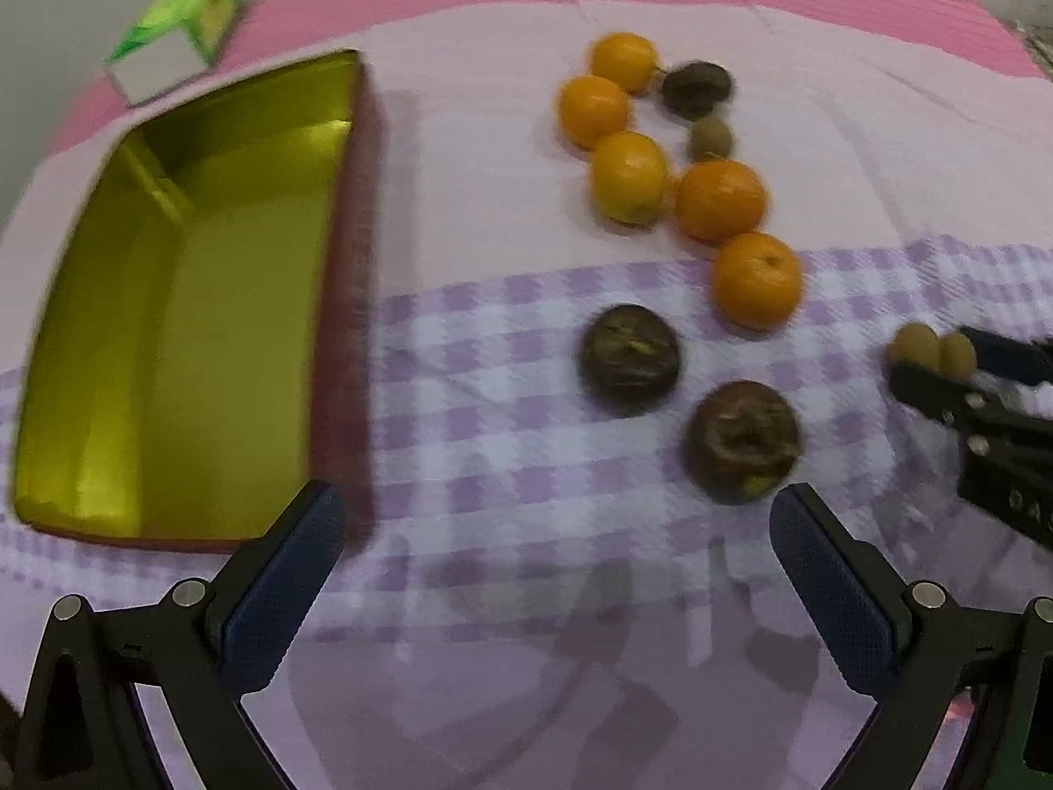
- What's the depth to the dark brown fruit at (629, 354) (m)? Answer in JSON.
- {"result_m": 0.173}
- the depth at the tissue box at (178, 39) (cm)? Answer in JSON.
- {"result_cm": 26.9}
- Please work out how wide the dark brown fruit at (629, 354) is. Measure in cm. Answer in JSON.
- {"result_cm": 3.7}
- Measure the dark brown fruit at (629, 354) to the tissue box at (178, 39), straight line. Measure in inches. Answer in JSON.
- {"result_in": 16.7}
